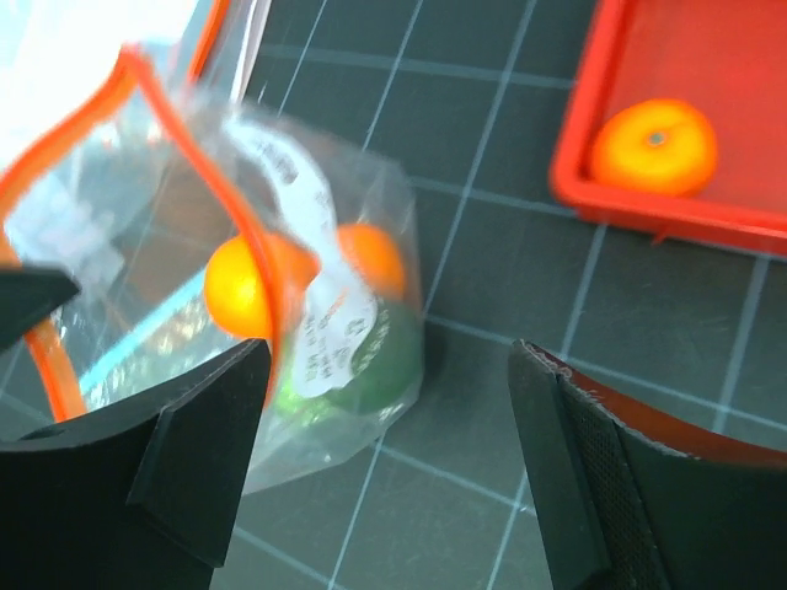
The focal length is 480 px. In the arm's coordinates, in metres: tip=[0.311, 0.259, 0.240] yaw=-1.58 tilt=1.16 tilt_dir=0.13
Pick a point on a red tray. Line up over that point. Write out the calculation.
Red tray: at (572, 184)
Spot straight below the gripper: (486, 393)
Error right in the image ≈ 0.068 m
Error up in the image ≈ 0.119 m
Image right, in the arm's axes = (cos(yaw), sin(yaw)) = (cos(-1.58), sin(-1.58)) = (-0.009, -1.000)
Image up, in the arm's axes = (-sin(yaw), cos(yaw)) = (1.000, -0.009)
Move = error right × image right + error up × image up = 0.068 × (-0.009, -1.000) + 0.119 × (1.000, -0.009) = (0.118, -0.069) m
New position = tip + move = (0.311, 0.259) + (0.118, -0.069) = (0.429, 0.190) m
Distance to move = √(0.118² + (-0.069)²) = 0.137 m
Lined up already (within 0.02 m)? 0.137 ≥ 0.02, so no
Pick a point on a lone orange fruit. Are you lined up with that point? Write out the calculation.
Lone orange fruit: at (654, 145)
Spot straight below the gripper: (486, 393)
Error right in the image ≈ 0.120 m
Error up in the image ≈ 0.146 m
Image right, in the arm's axes = (cos(yaw), sin(yaw)) = (cos(-1.58), sin(-1.58)) = (-0.009, -1.000)
Image up, in the arm's axes = (-sin(yaw), cos(yaw)) = (1.000, -0.009)
Move = error right × image right + error up × image up = 0.120 × (-0.009, -1.000) + 0.146 × (1.000, -0.009) = (0.145, -0.121) m
New position = tip + move = (0.311, 0.259) + (0.145, -0.121) = (0.456, 0.138) m
Distance to move = √(0.145² + (-0.121)²) = 0.189 m
Lined up (within 0.02 m)? 0.189 ≥ 0.02, so no
